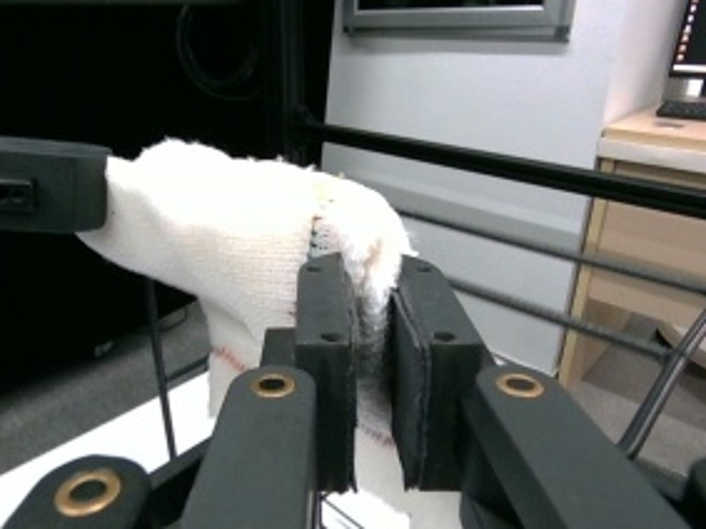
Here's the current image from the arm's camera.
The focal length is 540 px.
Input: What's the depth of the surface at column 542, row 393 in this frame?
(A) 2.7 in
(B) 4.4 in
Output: A
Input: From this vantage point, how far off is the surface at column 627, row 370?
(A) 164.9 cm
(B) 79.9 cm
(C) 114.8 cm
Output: A
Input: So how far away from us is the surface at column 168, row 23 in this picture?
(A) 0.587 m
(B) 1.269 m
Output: B
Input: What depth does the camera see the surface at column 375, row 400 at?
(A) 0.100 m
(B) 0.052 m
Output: A
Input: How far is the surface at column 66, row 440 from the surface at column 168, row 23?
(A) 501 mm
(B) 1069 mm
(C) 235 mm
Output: B
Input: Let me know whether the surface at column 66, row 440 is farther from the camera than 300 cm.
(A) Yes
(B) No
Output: B
